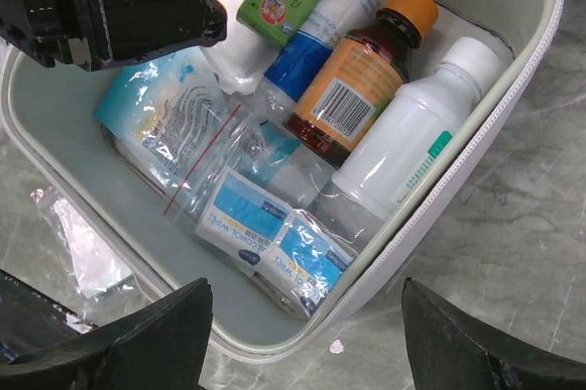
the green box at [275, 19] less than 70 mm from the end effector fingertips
No.
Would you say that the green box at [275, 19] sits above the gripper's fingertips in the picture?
Yes.
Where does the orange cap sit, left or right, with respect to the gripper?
Right.
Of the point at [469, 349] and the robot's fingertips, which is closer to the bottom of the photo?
The point at [469, 349].
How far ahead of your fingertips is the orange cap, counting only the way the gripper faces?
142 mm.
